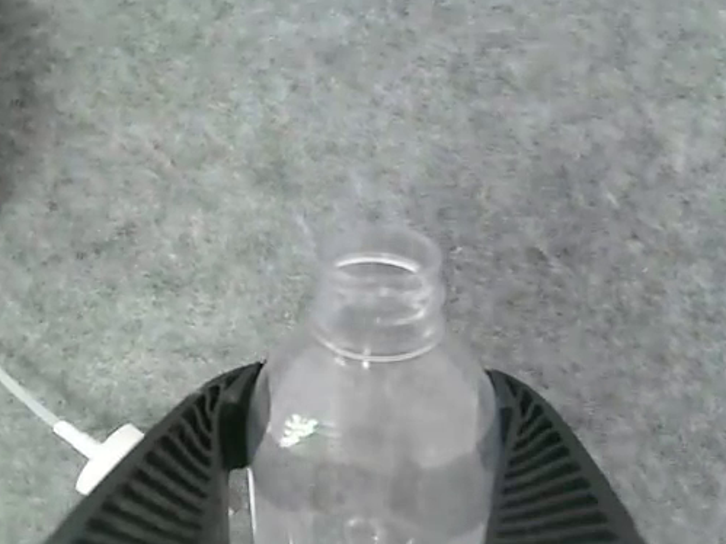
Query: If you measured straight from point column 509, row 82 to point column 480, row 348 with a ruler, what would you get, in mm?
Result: 94 millimetres
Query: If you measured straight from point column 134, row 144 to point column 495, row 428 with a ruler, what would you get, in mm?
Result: 168 millimetres
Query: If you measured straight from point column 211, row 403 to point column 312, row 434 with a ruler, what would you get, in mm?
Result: 21 millimetres
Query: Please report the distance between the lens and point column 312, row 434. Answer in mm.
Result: 113 millimetres
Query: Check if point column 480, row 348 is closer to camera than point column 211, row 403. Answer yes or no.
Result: no
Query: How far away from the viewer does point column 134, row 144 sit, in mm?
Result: 228 millimetres
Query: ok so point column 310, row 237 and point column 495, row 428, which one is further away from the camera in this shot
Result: point column 310, row 237
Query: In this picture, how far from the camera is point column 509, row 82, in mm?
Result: 231 millimetres
